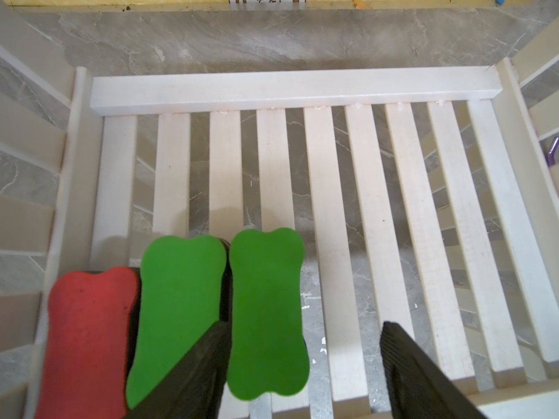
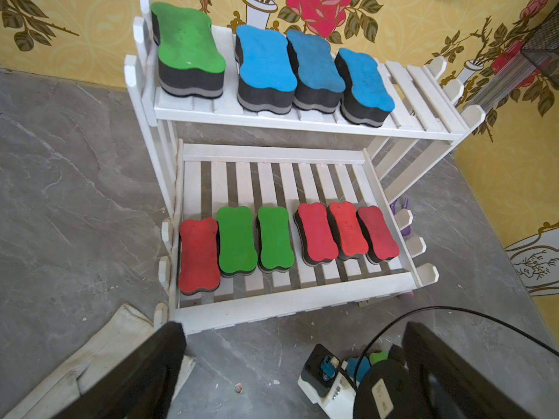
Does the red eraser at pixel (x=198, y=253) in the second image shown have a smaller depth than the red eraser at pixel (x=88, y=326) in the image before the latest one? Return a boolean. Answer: false
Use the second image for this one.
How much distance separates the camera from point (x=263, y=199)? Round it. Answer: approximately 31 cm
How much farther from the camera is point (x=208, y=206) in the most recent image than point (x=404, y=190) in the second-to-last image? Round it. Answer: 15 cm
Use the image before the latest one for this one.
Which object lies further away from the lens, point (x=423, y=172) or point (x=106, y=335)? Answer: point (x=423, y=172)
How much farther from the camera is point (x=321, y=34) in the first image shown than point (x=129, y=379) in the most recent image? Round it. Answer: 26 cm
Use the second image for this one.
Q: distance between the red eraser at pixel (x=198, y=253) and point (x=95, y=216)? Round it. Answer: approximately 25 cm
